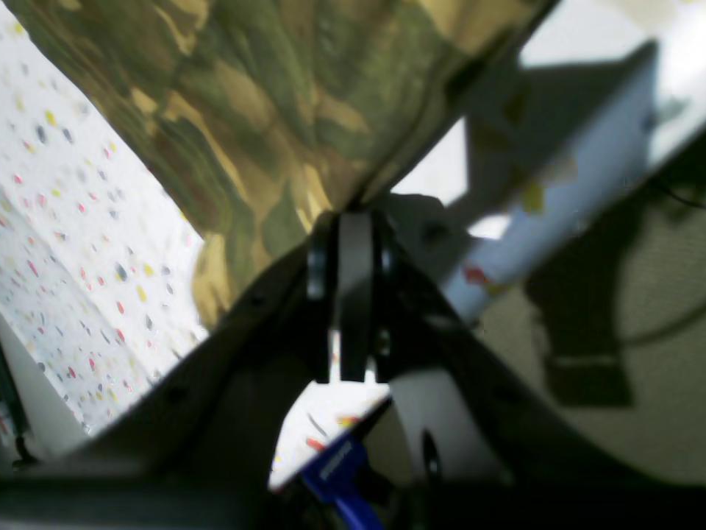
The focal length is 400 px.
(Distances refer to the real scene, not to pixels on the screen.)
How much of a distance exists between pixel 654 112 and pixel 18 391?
0.76m

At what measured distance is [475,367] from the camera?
0.07 metres

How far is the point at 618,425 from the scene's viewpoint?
82.0 cm

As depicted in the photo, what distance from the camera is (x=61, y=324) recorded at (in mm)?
362

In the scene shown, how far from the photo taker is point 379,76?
0.10 metres

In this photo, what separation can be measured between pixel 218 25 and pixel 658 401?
3.130 ft

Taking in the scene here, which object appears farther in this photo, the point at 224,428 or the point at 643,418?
the point at 643,418

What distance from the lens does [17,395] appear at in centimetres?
56.9

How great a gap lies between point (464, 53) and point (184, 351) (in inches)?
8.87

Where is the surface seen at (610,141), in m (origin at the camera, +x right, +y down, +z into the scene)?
(0.061, -0.029, 0.094)

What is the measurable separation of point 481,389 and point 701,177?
77.7 cm

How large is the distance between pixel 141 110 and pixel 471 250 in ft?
0.48

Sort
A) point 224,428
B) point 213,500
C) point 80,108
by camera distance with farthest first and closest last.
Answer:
1. point 80,108
2. point 224,428
3. point 213,500

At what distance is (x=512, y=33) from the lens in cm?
9.3

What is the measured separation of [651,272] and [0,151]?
0.90 metres

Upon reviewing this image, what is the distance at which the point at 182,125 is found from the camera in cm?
15.6

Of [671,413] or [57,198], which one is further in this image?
[671,413]

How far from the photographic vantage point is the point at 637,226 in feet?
2.25

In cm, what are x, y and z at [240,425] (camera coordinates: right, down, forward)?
(-1.9, 2.7, 6.8)

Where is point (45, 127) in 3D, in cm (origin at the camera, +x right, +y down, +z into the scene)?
(-20.1, -9.0, 25.8)

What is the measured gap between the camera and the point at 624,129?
0.303 ft

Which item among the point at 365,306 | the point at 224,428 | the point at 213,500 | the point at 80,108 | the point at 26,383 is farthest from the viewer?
the point at 26,383

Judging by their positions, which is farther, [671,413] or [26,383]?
[671,413]
